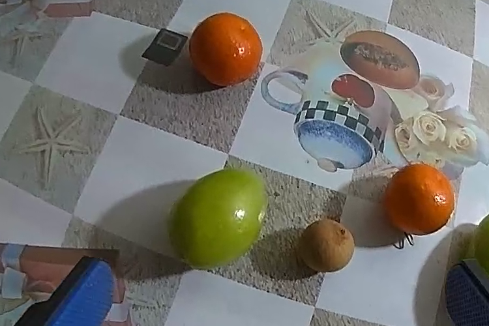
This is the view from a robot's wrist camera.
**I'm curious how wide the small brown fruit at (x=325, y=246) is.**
0.025m

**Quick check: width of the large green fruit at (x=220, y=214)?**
0.045m

